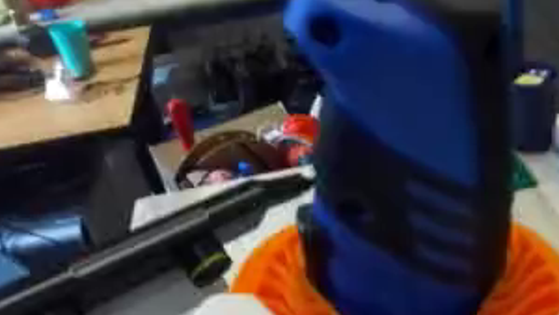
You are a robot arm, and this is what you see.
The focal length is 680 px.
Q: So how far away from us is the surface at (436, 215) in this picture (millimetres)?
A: 105 millimetres.
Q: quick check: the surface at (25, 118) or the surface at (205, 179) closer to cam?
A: The surface at (205, 179).
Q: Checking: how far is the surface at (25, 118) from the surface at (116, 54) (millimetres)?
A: 325 millimetres.
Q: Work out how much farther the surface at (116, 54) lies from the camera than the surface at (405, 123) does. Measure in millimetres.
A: 1746 millimetres.
